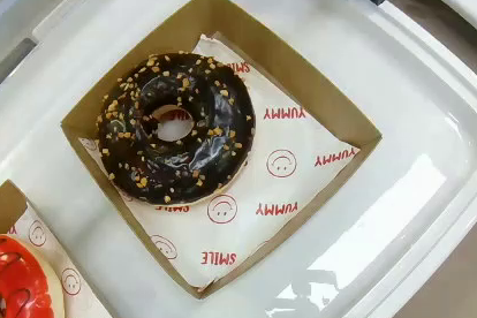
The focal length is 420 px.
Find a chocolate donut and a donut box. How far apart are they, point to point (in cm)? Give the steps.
Chocolate donut: at (157, 171), depth ~ 22.6 cm
Donut box: at (262, 53), depth ~ 24.3 cm
Offset in the image plane ~ 9.8 cm
Depth offset = 24.3 - 22.6 = 1.7 cm
Straight-line distance = sqrt(offset in the image plane**2 + depth offset**2) = sqrt(9.8**2 + 1.7**2) = 9.9 cm
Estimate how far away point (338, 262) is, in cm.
22.7
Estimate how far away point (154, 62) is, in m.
0.233
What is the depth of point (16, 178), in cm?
28.2
